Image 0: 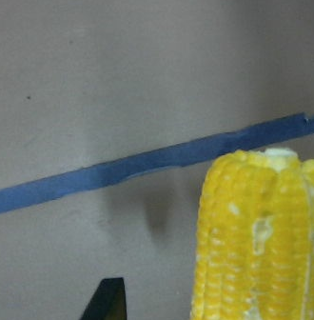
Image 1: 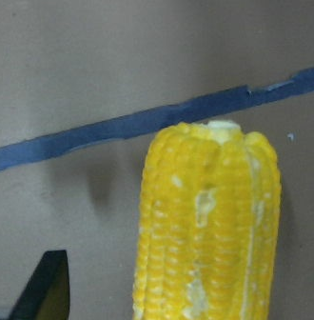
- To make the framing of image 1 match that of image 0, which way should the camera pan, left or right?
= left
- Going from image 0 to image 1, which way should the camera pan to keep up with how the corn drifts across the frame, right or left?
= left
